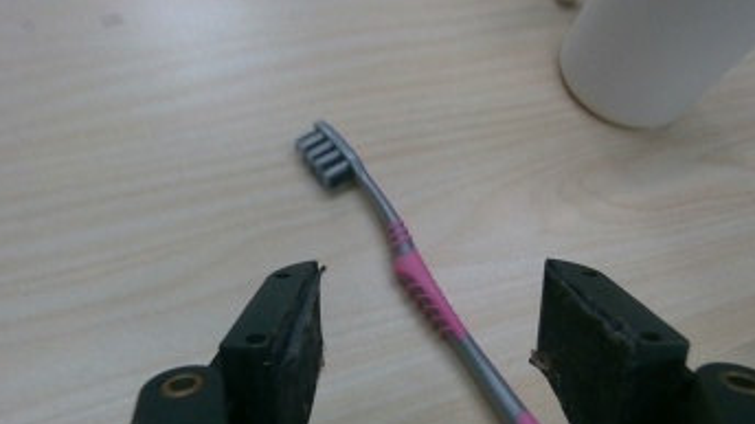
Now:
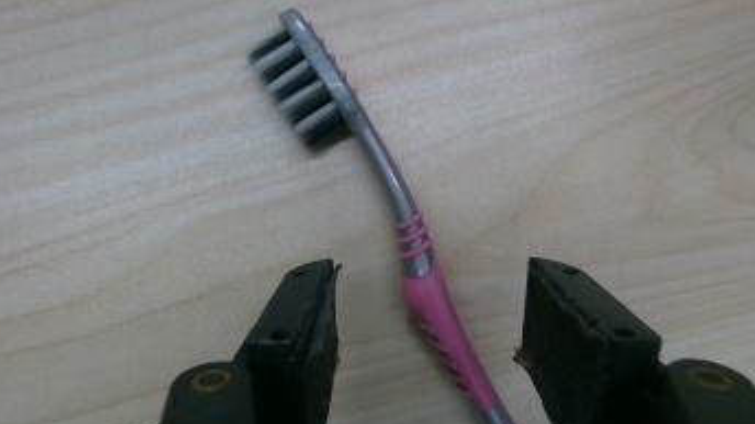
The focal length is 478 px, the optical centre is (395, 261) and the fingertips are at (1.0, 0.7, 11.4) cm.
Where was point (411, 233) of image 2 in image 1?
[396, 231]
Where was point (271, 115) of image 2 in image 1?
[305, 177]
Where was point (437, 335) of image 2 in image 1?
[420, 293]
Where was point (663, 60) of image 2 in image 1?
[533, 151]
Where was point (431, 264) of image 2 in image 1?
[411, 249]
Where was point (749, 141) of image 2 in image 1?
[593, 191]
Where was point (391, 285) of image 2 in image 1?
[384, 272]
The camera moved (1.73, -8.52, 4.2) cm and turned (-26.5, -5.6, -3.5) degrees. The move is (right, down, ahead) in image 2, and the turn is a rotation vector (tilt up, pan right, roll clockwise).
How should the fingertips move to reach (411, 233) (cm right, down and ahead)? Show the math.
Match in image 1: (396, 231)
Lens distortion: small
Without the rotation = (396, 231) rotated by (26.5, 5.6, 3.5) degrees = (457, -15)
Parallax in y = -15 − 233 = -248 px
Pixels from centre = -15 − 261 = -276 px
Depth = (focal length × move down − pixels from centre × move ahead) / parallax = (478 × (-8.52) − (-276) × 4.2) / (-248) = (-4072.56 − (-1159.2)) / (-248) = -2913.36 / (-248) = 11.7 cm
Right of the camera = (x − centre x) × depth / focal length = (411 − 395) × 11.7 / 478 = 0.4 cm
Down from the camera = (y − centre y) × depth / focal length = (233 − 261) × 11.7 / 478 = -0.7 cm
Offset = (right, down, depth) − fingertips = (0.4, -0.7, 11.7) − (1.0, 0.7, 11.4) = (-0.6, -1.4, 0.3) cm
Would closing now pinch that exact spot? maybe
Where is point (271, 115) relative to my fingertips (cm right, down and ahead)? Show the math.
Match in image 1: (305, 177)
Lens distortion: small
Without the rotation = (305, 177) rotated by (26.5, 5.6, 3.5) degrees = (353, -94)
Parallax in y = -94 − 115 = -209 px
Pixels from centre = -94 − 261 = -355 px
Depth = (focal length × move down − pixels from centre × move ahead) / parallax = (478 × (-8.52) − (-355) × 4.2) / (-209) = (-4072.56 − (-1491)) / (-209) = -2581.56 / (-209) = 12.4 cm
Right of the camera = (x − centre x) × depth / focal length = (271 − 395) × 12.4 / 478 = -3.2 cm
Down from the camera = (y − centre y) × depth / focal length = (115 − 261) × 12.4 / 478 = -3.8 cm
Offset = (right, down, depth) − fingertips = (-3.2, -3.8, 12.4) − (1.0, 0.7, 11.4) = (-4.2, -4.5, 1.0) cm
Would closing now pinch that exact spot? no
